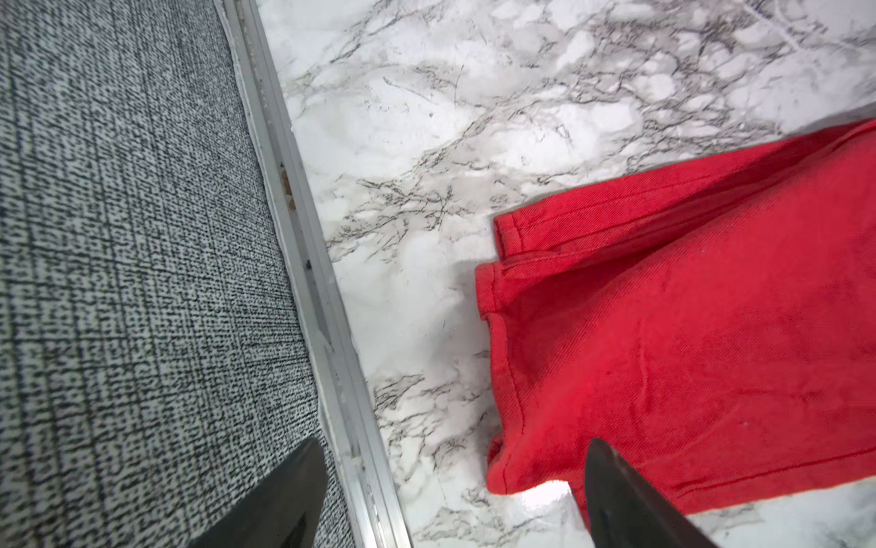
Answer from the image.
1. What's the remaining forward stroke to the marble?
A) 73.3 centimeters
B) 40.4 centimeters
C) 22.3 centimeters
C) 22.3 centimeters
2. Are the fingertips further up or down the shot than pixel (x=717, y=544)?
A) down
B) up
B) up
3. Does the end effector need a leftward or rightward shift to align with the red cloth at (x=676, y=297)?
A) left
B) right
B) right
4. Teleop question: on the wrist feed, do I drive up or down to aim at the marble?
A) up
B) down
A) up
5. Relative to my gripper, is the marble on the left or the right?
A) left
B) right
B) right
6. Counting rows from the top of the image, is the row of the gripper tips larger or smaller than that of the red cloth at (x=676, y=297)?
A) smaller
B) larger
B) larger
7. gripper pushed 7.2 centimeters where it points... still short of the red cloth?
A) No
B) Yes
B) Yes
